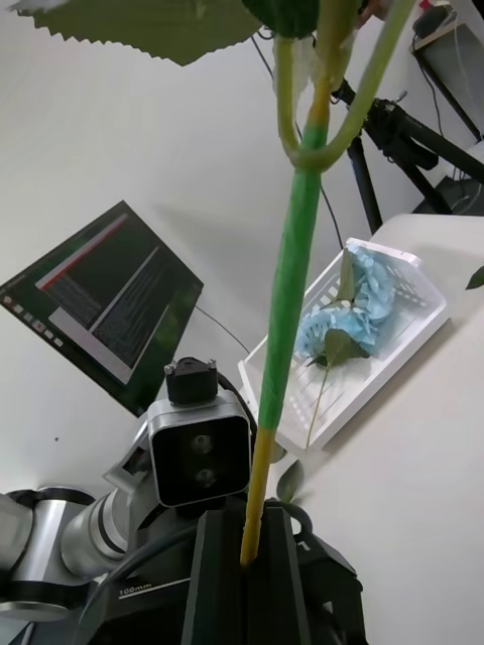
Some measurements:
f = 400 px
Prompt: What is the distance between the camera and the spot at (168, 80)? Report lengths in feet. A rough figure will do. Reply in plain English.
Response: It's 6ft away.

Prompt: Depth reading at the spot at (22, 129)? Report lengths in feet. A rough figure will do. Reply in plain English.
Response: It's 6ft away.

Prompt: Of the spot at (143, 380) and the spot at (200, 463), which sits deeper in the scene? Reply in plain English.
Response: It would be the spot at (143, 380).

